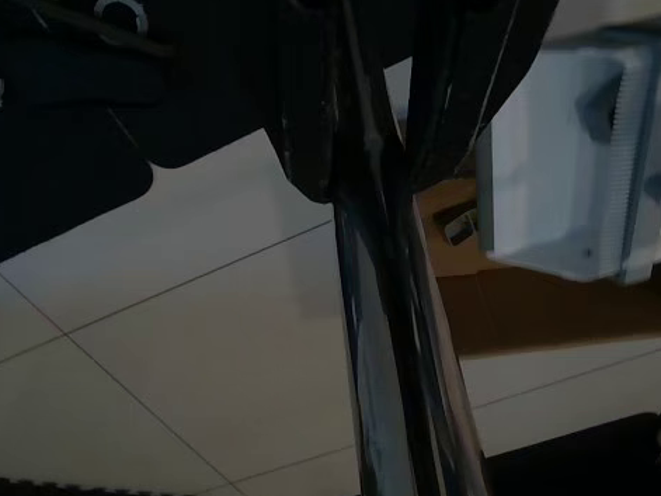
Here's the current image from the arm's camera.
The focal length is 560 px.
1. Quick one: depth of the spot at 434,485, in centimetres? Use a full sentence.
The spot at 434,485 is at a depth of 7.5 centimetres.
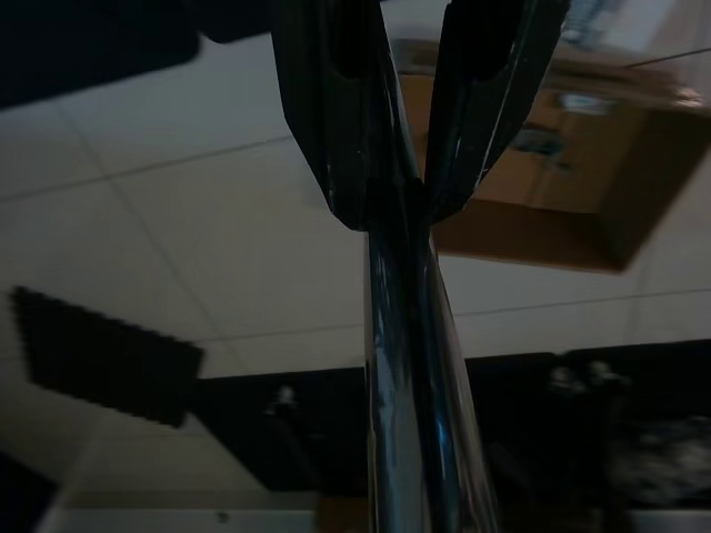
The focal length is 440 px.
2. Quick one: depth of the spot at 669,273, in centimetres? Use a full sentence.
The spot at 669,273 is at a depth of 88.7 centimetres.
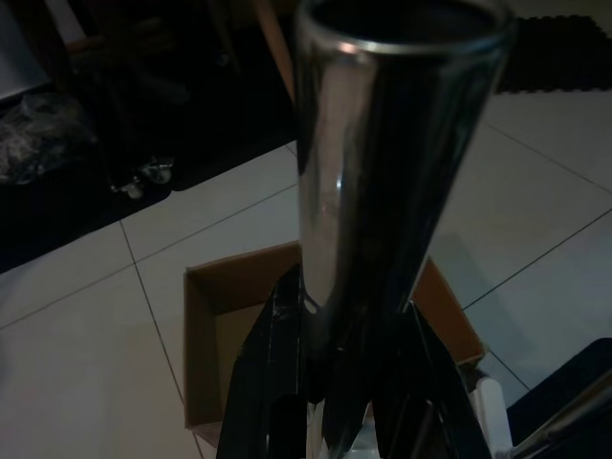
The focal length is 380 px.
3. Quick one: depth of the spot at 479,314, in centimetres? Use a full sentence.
The spot at 479,314 is at a depth of 70.9 centimetres.
